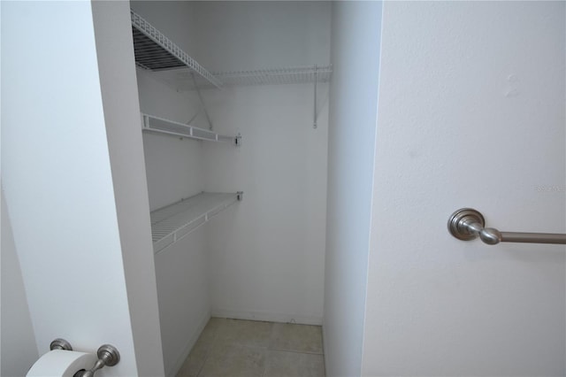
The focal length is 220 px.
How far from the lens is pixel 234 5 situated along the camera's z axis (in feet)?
5.15

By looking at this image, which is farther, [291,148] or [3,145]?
[291,148]

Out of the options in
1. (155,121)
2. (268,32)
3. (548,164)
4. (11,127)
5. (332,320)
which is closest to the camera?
(548,164)

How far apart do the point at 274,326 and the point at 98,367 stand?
60.3 inches

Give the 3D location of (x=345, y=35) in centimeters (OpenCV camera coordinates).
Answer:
(28, -69, 98)

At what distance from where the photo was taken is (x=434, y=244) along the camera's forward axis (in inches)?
19.8

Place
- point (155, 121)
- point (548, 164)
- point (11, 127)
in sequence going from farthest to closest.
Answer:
1. point (155, 121)
2. point (11, 127)
3. point (548, 164)

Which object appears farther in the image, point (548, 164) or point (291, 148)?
point (291, 148)

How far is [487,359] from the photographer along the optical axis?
0.53m

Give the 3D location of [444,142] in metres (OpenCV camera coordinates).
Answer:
(0.35, -0.10, 0.47)

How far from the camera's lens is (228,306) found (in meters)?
1.94

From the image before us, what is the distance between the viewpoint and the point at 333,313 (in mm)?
1234

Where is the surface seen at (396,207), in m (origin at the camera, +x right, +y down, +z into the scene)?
(0.26, 0.04, 0.50)

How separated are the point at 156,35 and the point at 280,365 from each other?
79.4 inches

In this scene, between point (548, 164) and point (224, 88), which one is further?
point (224, 88)

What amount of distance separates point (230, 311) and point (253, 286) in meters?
0.35

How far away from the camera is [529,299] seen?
19.7 inches

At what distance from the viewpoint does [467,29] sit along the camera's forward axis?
43 cm

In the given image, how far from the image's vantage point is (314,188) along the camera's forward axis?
1702 millimetres

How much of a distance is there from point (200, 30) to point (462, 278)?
2.07m

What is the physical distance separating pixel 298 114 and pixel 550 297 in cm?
147

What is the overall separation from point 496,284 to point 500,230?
5.1 inches

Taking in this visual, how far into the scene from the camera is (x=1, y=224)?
0.56m
